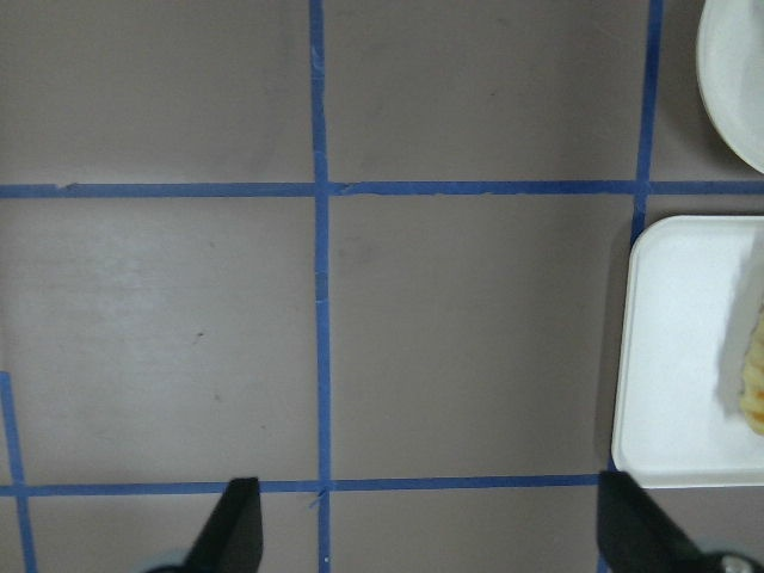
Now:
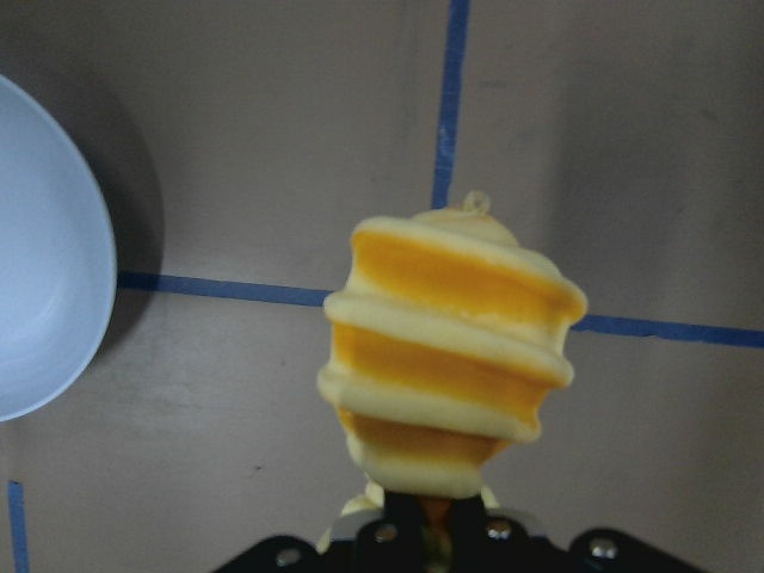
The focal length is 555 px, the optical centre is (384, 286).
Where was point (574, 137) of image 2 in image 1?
[410, 48]
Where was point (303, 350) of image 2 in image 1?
[227, 232]
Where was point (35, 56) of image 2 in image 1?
out of view
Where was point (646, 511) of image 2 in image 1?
[505, 337]
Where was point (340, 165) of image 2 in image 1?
[240, 82]
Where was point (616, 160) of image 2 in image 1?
[442, 63]
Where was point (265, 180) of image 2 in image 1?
[184, 99]
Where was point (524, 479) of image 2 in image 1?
[409, 320]
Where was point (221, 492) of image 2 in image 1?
[173, 358]
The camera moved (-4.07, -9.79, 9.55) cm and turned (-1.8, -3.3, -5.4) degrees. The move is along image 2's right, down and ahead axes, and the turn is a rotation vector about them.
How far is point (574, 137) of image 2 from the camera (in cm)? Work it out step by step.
In image 1: (410, 48)
Lens distortion: small
With the camera's turn undone = (410, 48) rotated by (1.8, 3.3, 5.4) degrees = (466, 31)
Disparity in x = 466 − 574 = -108 px
Pixels from centre = 466 − 384 = 82 px
Depth = (focal length × move right − pixels from centre × move ahead) / disparity = (555 × (-4.07) − 82 × 9.55) / (-108) = (-2258.85 − 783.1) / (-108) = -3041.95 / (-108) = 28.2 cm
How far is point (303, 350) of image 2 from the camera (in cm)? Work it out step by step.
In image 1: (227, 232)
Lens distortion: small
With the camera's turn undone = (227, 232) rotated by (1.8, 3.3, 5.4) degrees = (267, 202)
Disparity in y = 202 − 350 = -148 px
Pixels from centre = 202 − 286 = -84 px
Depth = (focal length × move down − pixels from centre × move ahead) / disparity = (555 × (-9.79) − (-84) × 9.55) / (-148) = (-5433.45 − (-802.2)) / (-148) = -4631.25 / (-148) = 31.3 cm
